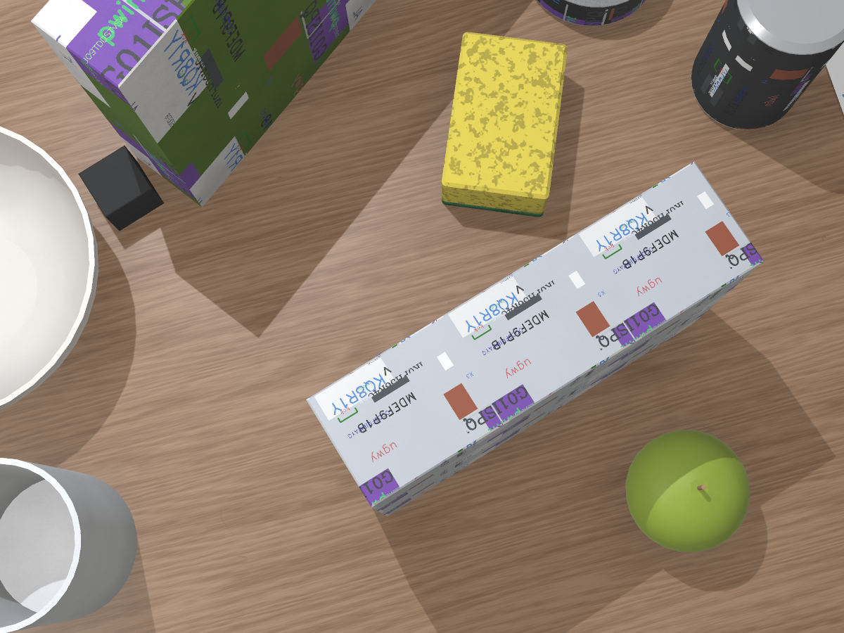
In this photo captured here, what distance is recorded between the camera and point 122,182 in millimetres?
693

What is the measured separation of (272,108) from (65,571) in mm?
298

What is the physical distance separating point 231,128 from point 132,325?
13.4cm

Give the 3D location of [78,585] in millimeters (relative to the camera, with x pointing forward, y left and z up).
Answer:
(589, 172, -135)

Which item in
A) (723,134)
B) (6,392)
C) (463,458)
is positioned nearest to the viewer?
(463,458)

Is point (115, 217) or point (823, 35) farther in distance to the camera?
point (115, 217)

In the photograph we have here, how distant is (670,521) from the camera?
628mm

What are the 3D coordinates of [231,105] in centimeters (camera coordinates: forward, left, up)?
(65.9, 10.6, 11.8)

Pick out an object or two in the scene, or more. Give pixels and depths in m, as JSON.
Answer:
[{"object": "sponge", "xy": [503, 124], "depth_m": 0.688}]

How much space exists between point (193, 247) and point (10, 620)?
23.7 cm

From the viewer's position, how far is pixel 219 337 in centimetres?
70.7

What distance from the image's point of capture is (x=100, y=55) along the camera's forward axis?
21.12 inches

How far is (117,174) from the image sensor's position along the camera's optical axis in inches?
27.34

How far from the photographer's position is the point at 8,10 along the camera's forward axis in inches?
29.52

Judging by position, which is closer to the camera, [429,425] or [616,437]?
[429,425]

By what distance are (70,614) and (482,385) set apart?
10.38 inches

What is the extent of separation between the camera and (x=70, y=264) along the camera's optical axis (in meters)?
0.70

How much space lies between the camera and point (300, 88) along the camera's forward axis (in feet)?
2.41
